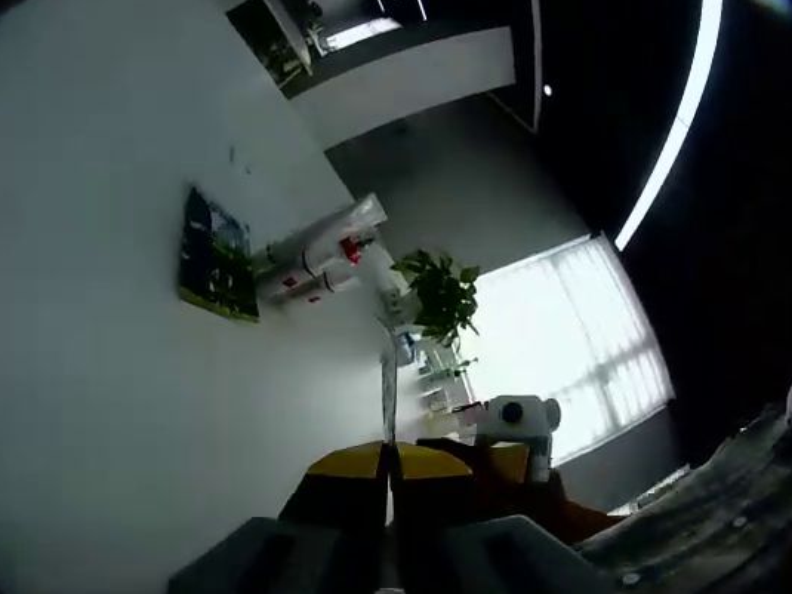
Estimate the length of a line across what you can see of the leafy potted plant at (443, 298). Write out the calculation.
Physical size ≈ 26.8 cm
Opposite edges: (406, 297), (475, 300)
Apparent size = √((475 - 406)² + (300 - 297)²) = 69 px
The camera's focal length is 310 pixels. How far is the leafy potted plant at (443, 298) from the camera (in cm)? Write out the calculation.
Distance = focal length × physical size / apparent size = 310 × 26.8 / 69 = 120.4 cm
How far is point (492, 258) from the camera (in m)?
2.605
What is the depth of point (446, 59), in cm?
207.1
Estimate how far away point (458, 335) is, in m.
1.172
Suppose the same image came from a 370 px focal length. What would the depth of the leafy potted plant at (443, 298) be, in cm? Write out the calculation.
Distance = focal length × physical size / apparent size = 370 × 26.8 / 69 = 143.7 cm
